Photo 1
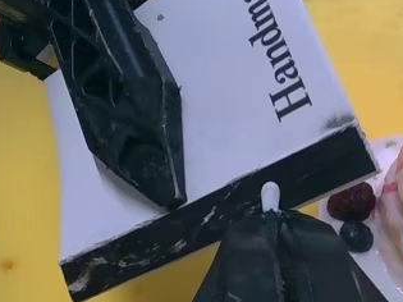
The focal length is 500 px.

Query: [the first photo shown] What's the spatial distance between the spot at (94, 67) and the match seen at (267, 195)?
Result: 60 millimeters.
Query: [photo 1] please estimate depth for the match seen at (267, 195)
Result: 107 millimeters.
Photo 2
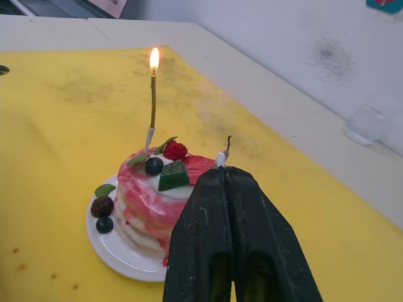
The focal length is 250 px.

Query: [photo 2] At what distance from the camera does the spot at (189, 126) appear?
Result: 376 millimeters.
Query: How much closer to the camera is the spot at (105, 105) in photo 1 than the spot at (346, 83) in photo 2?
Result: 456 millimeters.
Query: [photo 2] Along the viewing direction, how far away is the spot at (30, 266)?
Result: 180 millimeters.
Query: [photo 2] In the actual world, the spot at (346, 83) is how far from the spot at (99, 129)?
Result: 569 millimeters.
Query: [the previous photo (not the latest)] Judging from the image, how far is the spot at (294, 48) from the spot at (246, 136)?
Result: 23 millimeters.
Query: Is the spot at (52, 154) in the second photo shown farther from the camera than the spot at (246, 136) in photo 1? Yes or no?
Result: Yes.
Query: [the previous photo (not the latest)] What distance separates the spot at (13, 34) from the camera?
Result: 158 millimeters.
